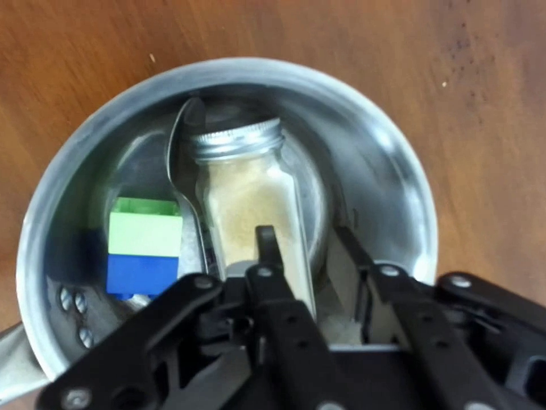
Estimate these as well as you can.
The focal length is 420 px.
The breadth of the lid @ (252, 138) is about 0.012 m.
To grasp the green block, the gripper must open about 0.031 m.
A ruler laid along the lid @ (252, 138) would read about 0.037 m.
